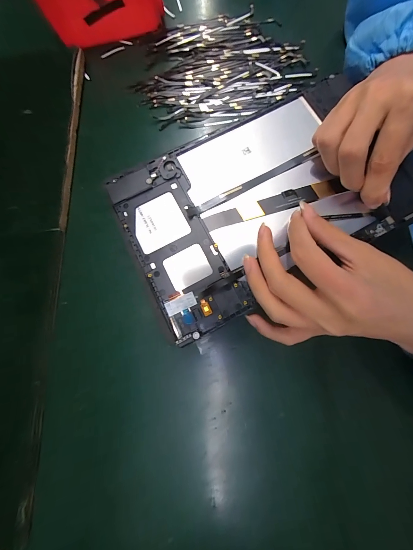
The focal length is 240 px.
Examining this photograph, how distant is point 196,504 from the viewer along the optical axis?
0.45 m

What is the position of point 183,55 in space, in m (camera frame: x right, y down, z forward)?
(-0.029, -0.281, 0.277)

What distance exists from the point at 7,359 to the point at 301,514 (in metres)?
0.46

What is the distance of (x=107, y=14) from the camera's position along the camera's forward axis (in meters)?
0.26

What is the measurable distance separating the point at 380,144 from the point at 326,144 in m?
0.03

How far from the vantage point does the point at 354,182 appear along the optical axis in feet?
0.55

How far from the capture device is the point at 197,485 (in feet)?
1.56

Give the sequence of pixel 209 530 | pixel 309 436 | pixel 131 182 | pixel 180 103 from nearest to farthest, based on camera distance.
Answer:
pixel 131 182
pixel 180 103
pixel 209 530
pixel 309 436

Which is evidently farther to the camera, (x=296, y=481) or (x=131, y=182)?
(x=296, y=481)

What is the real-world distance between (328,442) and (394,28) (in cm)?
59.6

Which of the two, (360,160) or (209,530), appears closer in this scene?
(360,160)

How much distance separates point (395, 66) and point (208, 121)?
17.8cm

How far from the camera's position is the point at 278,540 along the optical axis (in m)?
0.39

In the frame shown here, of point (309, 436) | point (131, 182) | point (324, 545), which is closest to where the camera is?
point (131, 182)

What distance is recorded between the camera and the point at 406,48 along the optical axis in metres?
0.16

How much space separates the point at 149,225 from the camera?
199 millimetres

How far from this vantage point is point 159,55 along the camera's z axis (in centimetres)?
27.9

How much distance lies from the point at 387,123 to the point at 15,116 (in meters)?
0.50

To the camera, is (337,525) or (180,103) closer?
(180,103)

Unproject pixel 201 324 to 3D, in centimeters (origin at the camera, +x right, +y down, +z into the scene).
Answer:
(-0.2, 3.2, 18.6)

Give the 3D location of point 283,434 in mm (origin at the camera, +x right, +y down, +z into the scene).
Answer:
(155, 302, 518)

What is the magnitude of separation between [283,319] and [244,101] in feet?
0.83

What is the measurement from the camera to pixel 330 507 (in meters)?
0.41
